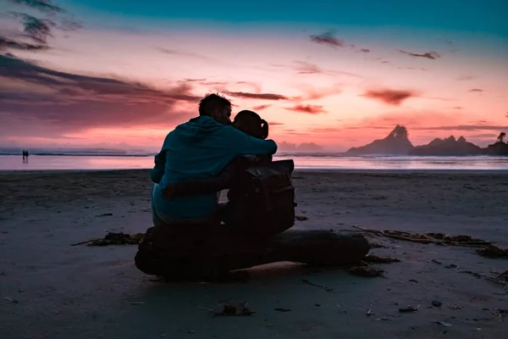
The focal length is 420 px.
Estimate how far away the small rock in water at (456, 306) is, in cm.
375.4
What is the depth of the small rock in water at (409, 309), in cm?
366.2
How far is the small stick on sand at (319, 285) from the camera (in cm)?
435.9
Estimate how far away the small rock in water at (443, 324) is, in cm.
335.4
